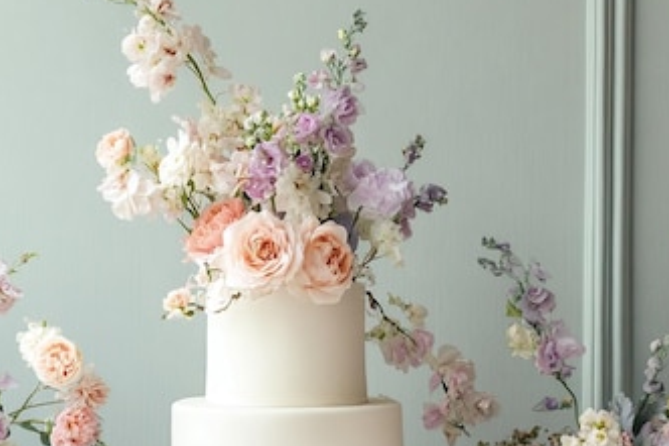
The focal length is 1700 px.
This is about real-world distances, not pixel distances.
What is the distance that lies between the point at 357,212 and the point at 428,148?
1.40 ft

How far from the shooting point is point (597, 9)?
8.76 feet

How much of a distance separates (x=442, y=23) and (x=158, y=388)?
0.72 m

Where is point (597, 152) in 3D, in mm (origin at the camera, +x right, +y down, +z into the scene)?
(407, -109, 2657)

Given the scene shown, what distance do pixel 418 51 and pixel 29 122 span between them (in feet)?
2.02

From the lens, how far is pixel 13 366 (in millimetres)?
2622

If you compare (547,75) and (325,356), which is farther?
(547,75)

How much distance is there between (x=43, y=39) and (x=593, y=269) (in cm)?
93

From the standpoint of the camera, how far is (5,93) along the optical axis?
2657 millimetres

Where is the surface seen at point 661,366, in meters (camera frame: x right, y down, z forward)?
(0.46, 0.20, 2.39)

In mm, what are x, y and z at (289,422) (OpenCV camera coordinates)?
(-58, 256, 2180)

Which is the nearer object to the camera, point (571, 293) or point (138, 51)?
point (138, 51)

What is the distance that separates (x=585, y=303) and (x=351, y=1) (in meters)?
0.60

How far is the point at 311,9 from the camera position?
267 cm

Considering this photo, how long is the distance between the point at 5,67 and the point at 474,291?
81cm

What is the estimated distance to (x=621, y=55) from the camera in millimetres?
2668

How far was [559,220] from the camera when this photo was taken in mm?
2673

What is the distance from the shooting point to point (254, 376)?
7.33ft

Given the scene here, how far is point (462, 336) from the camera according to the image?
265 centimetres

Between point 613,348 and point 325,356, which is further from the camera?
point 613,348

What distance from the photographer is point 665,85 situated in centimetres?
269
